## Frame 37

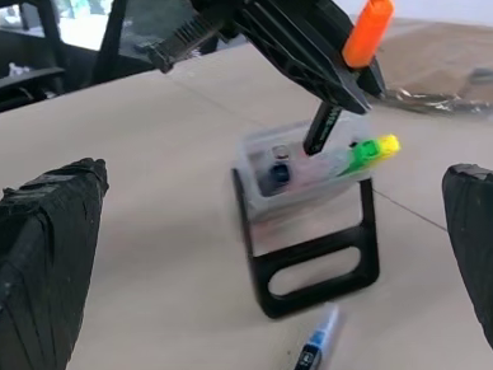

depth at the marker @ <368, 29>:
17.5 cm
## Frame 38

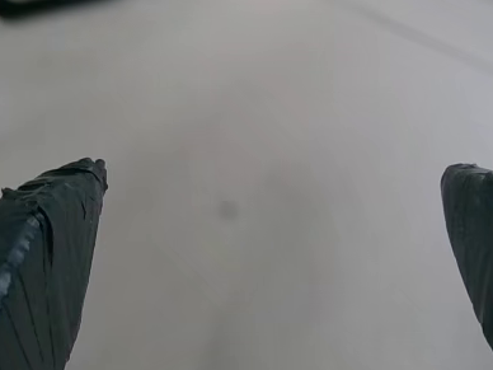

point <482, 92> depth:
22.7 cm
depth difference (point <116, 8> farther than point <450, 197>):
14.3 cm
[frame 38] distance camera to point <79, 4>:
24.1 cm
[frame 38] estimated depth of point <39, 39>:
22.3 cm
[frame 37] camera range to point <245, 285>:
31.1 cm
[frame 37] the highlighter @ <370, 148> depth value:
23.1 cm
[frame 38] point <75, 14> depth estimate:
23.6 cm
